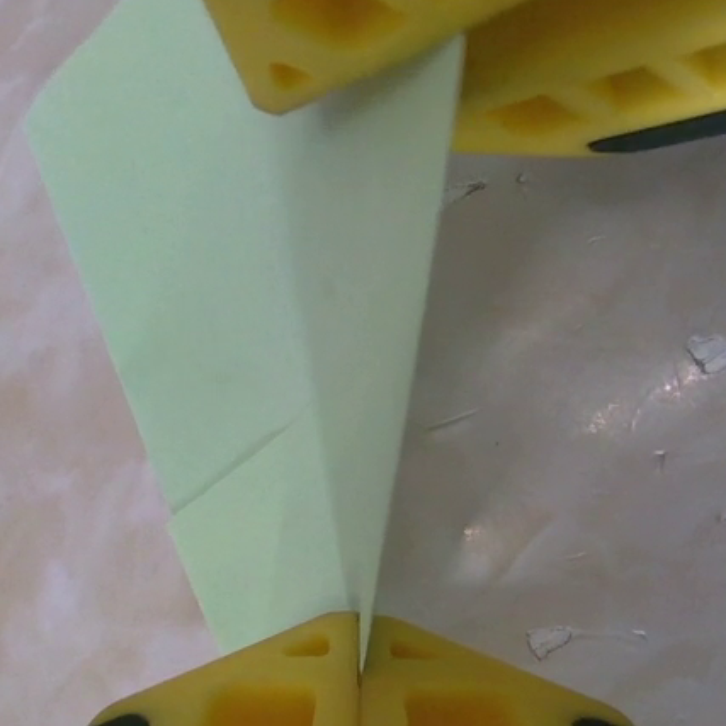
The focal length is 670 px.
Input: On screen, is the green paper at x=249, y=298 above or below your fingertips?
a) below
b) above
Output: b) above
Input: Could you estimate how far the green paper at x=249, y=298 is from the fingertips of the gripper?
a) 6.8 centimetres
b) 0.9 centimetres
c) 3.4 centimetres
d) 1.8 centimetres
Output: a) 6.8 centimetres
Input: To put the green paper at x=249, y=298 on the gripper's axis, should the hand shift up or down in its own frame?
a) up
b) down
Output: a) up
